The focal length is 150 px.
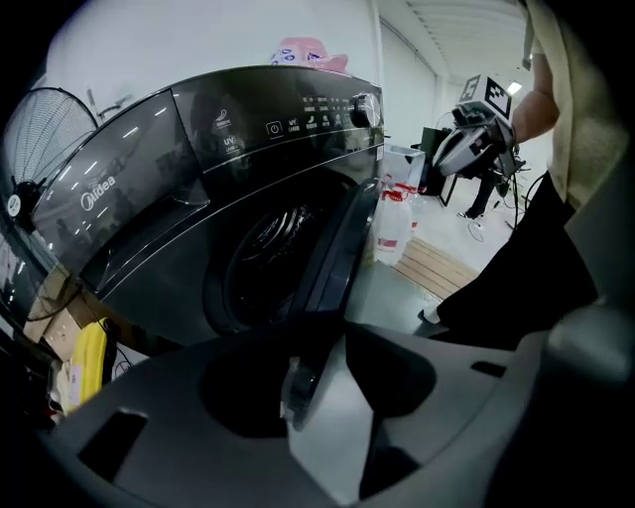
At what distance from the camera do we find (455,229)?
5.015ft

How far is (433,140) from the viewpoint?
176.5 cm

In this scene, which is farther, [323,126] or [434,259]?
[434,259]

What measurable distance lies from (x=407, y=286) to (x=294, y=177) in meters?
0.97

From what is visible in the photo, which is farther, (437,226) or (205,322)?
(437,226)

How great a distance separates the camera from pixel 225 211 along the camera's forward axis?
0.15 m

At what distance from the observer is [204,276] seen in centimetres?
17.2

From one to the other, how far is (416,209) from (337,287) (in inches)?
50.86

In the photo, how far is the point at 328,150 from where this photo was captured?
0.655 feet

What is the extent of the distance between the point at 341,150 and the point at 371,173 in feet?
0.44

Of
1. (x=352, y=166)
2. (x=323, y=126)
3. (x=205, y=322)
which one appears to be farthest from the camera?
(x=352, y=166)

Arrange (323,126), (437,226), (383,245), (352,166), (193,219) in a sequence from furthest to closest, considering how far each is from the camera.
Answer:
(437,226)
(383,245)
(352,166)
(323,126)
(193,219)

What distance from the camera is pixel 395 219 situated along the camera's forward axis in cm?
77.0

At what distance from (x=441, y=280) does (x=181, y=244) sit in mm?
1330

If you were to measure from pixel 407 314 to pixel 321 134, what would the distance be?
2.931ft

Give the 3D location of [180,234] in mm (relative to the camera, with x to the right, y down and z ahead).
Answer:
(-147, -21, 126)

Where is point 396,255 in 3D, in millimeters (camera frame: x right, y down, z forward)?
(526, 11, 935)

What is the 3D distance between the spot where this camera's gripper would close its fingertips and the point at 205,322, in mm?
233

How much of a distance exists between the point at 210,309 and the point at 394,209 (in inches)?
34.29

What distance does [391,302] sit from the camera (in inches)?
31.14

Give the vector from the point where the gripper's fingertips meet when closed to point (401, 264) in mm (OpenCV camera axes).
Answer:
(610, 25, 913)

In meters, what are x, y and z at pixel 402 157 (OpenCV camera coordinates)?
(0.704, -0.808, 1.022)

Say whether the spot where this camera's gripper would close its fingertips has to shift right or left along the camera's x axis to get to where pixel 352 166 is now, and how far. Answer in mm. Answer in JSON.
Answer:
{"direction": "right", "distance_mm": 58}

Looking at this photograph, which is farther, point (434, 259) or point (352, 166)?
point (434, 259)

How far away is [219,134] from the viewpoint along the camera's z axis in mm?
105

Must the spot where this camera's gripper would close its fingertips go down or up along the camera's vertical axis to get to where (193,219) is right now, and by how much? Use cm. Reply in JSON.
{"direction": "up", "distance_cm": 9.0}

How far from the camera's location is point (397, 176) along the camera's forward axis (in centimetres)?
111.2
